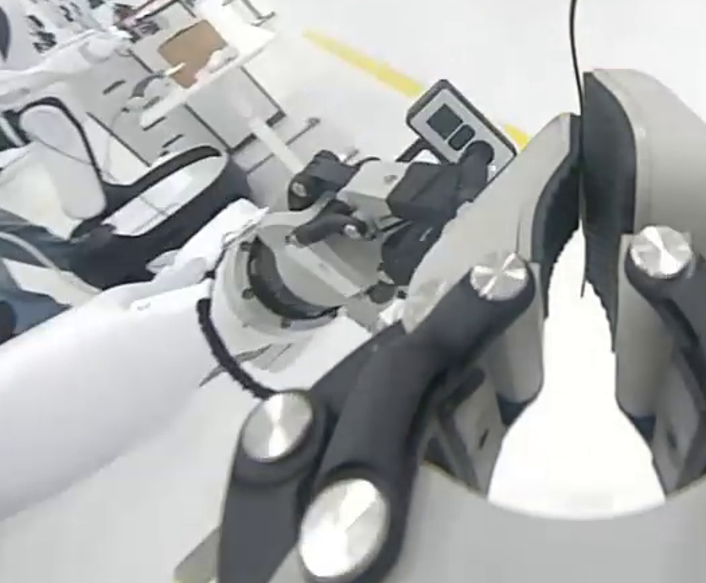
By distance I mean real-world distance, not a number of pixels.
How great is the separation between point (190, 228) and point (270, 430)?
300.0 centimetres

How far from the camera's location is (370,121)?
10.173 ft

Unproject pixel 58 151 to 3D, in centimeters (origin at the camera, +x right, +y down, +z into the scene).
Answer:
(-110.7, -60.8, 290.1)

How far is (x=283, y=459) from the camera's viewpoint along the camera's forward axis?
83mm

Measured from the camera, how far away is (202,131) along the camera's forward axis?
3.659m

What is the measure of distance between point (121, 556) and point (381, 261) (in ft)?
6.369

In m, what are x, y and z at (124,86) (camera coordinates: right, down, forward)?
(-0.946, -0.908, 2.953)

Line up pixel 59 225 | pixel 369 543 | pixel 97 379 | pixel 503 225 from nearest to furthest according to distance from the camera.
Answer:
pixel 369 543 → pixel 503 225 → pixel 97 379 → pixel 59 225

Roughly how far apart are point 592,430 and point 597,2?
8.439 feet

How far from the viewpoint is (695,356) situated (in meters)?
0.072

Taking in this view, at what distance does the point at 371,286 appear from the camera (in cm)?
31.2

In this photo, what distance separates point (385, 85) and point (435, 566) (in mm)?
3465

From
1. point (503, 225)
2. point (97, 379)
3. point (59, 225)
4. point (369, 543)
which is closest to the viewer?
point (369, 543)

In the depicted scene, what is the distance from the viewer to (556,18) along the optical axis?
261.0 centimetres

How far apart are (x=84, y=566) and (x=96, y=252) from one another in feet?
3.977

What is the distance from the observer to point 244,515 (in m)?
0.081

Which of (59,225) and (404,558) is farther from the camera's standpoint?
(59,225)

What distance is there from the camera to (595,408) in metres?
0.499

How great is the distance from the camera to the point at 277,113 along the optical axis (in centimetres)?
394.4

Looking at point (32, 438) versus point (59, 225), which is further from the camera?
point (59, 225)

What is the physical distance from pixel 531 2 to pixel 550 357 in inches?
114.78

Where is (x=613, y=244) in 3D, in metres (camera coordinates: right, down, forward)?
(0.043, -0.006, 0.098)

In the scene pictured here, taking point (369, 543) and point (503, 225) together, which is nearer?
point (369, 543)
